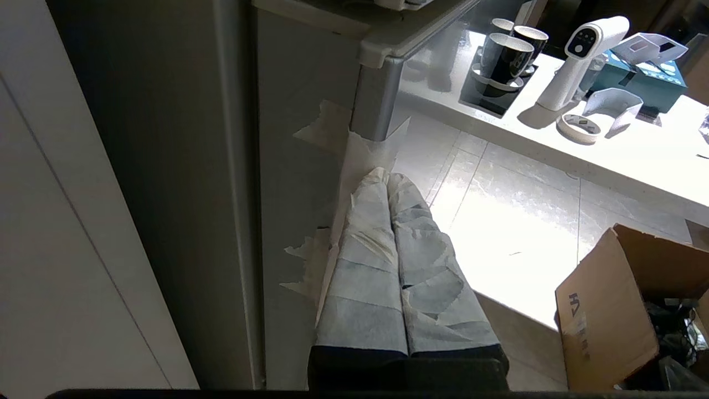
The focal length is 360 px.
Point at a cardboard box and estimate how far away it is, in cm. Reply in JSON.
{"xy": [609, 325], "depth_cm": 107.3}
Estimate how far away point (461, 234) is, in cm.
152.1
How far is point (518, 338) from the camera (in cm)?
126.4
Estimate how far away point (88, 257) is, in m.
0.14
